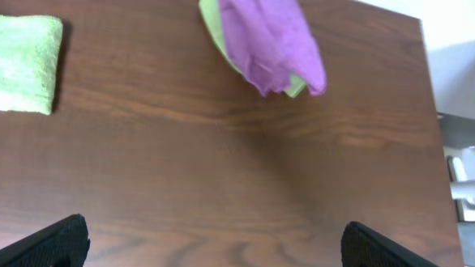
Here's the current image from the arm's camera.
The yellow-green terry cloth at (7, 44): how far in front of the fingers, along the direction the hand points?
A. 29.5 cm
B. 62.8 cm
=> A. 29.5 cm
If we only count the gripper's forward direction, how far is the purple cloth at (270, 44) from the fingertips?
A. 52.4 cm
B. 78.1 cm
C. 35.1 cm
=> C. 35.1 cm
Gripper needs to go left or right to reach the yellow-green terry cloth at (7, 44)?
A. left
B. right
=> A. left
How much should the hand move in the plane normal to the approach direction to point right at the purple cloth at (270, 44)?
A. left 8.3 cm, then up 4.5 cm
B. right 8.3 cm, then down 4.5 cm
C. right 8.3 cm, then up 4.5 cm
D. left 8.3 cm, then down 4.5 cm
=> C. right 8.3 cm, then up 4.5 cm
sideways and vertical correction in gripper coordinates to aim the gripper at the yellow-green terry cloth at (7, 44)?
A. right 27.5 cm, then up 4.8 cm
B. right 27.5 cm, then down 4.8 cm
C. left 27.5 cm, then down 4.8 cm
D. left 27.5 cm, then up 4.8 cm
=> D. left 27.5 cm, then up 4.8 cm
